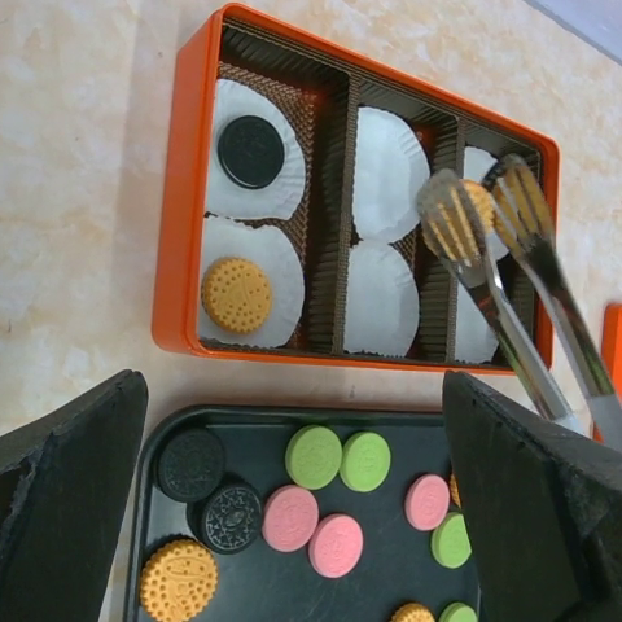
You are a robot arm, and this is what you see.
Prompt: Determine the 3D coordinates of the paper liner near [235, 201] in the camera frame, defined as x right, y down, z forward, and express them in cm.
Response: (-3.7, -7.1, 36.4)

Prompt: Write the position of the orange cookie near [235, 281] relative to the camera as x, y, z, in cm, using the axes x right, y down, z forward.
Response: (-3.6, -1.9, 35.9)

